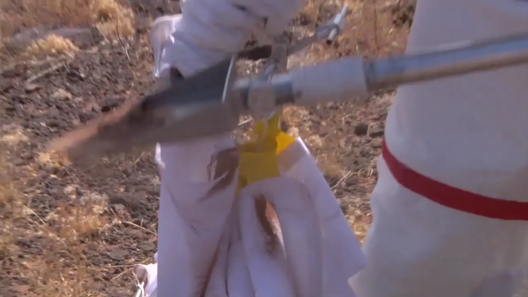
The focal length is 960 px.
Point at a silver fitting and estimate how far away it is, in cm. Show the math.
Location: (260, 97)
Endpoints: (260, 76), (261, 116)
Size in pixels = sqrt((261 - 260)^2 + (116 - 76)^2) = 40 px
Actual size ≈ 4.3 cm
Distance from the camera = focal length * actual size / size in pixels = 960 * 4.3 / 40 = 103.2 cm
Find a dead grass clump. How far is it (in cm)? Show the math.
Location: (79, 218)
Endpoints: (55, 230), (107, 205)
Size in pixels = sqrt((107 - 55)^2 + (230 - 205)^2) = 58 px
Actual size ≈ 13.8 cm
Distance from the camera = focal length * actual size / size in pixels = 960 * 13.8 / 58 = 228.4 cm
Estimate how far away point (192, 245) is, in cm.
139.1
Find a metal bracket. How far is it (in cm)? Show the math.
Location: (281, 63)
Endpoints: (248, 107), (345, 5)
Size in pixels = sqrt((345 - 248)^2 + (107 - 5)^2) = 141 px
Actual size ≈ 18.3 cm
Distance from the camera = focal length * actual size / size in pixels = 960 * 18.3 / 141 = 124.6 cm
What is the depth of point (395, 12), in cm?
305.7
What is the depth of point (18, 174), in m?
2.437
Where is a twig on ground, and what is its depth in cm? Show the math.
Location: (47, 71)
Endpoints: (25, 82), (71, 60)
Size in pixels = sqrt((71 - 25)^2 + (82 - 60)^2) = 51 px
Actual size ≈ 14.7 cm
Distance from the camera = focal length * actual size / size in pixels = 960 * 14.7 / 51 = 276.7 cm
